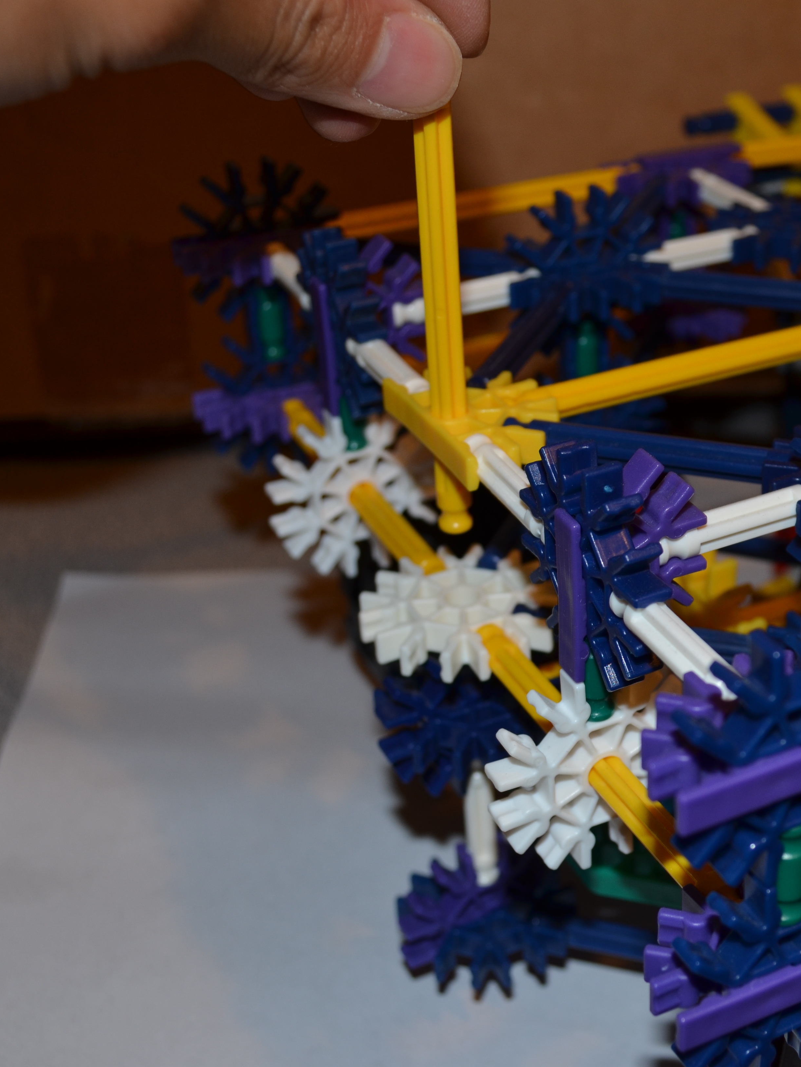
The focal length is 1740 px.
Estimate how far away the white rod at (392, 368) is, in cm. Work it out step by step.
Opposite edges: (346, 339), (428, 389)
Real size ≈ 1.8 cm
Apparent size = sqrt((428 - 346)^2 + (389 - 339)^2) = 96 px
Depth = focal length * real size / apparent size = 1740 * 1.8 / 96 = 32.6 cm
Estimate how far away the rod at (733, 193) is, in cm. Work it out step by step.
Opposite edges: (689, 171), (767, 210)
Real size ≈ 2.1 cm
Apparent size = sqrt((767 - 689)^2 + (210 - 171)^2) = 87 px
Depth = focal length * real size / apparent size = 1740 * 2.1 / 87 = 42.0 cm
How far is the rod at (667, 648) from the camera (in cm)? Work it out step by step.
Opposite edges: (615, 594), (724, 699)
Real size ≈ 2.1 cm
Apparent size = sqrt((724 - 615)^2 + (699 - 594)^2) = 151 px
Depth = focal length * real size / apparent size = 1740 * 2.1 / 151 = 24.2 cm
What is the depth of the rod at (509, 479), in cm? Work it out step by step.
Opposite edges: (467, 445), (544, 525)
Real size ≈ 1.8 cm
Apparent size = sqrt((544 - 467)^2 + (525 - 445)^2) = 111 px
Depth = focal length * real size / apparent size = 1740 * 1.8 / 111 = 28.2 cm
